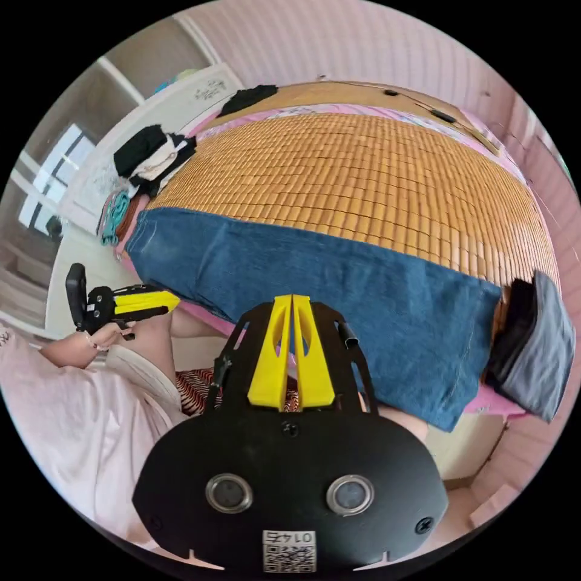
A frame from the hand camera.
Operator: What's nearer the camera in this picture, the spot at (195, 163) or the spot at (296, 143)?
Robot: the spot at (296, 143)
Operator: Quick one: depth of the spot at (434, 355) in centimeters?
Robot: 21.5 centimeters
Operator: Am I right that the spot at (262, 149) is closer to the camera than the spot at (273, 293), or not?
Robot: no
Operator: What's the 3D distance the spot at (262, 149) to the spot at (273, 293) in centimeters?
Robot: 59.6 centimeters
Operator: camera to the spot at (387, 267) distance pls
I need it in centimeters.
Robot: 27.1 centimeters
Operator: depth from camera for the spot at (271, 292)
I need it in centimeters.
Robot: 32.9 centimeters
